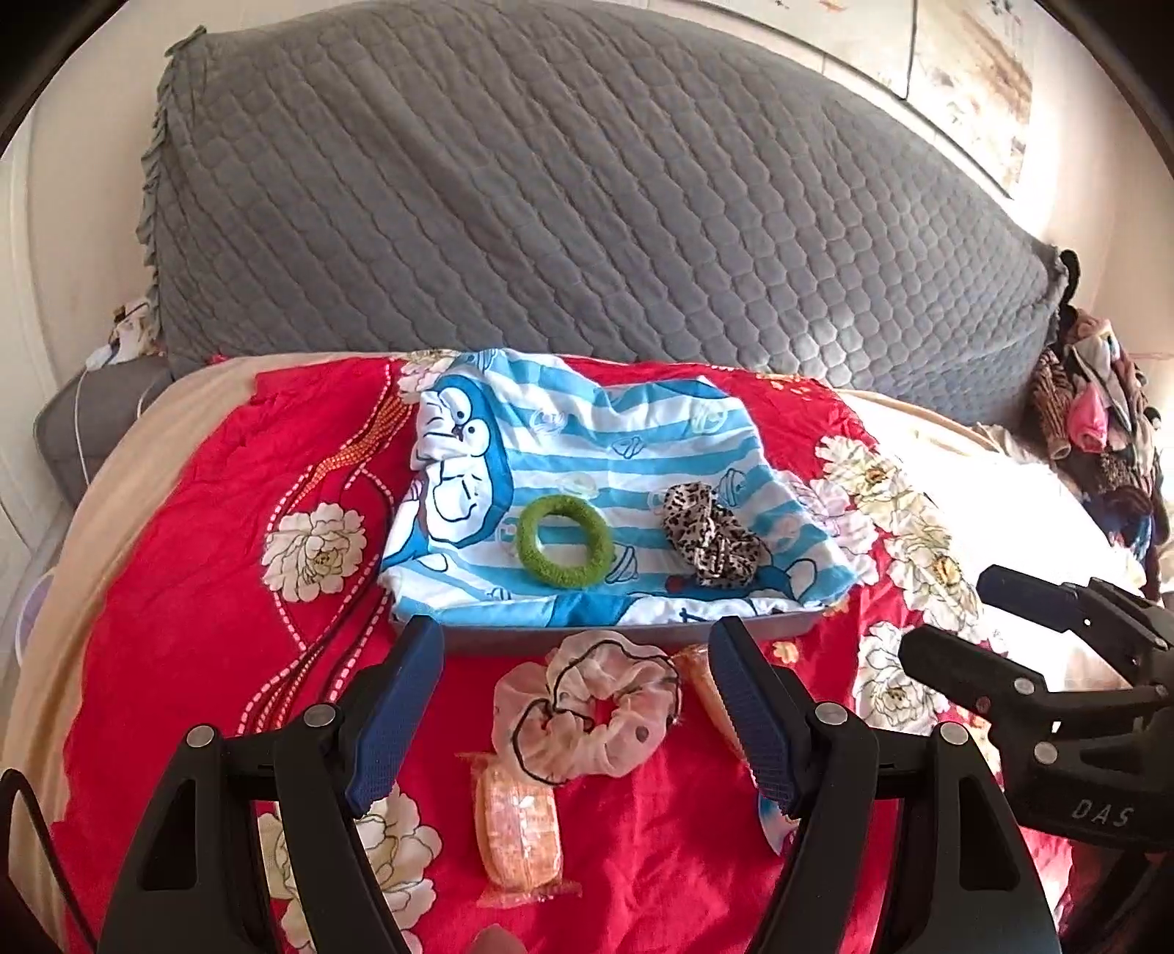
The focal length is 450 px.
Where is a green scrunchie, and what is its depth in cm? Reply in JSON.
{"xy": [560, 505], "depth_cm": 35.3}
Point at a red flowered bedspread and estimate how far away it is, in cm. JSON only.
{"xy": [246, 604], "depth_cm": 25.6}
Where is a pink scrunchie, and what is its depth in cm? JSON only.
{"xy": [548, 737], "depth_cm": 21.1}
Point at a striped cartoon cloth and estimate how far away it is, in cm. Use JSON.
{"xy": [511, 428], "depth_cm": 40.1}
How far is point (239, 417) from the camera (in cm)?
37.8
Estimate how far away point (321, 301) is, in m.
0.52
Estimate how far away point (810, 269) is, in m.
0.60
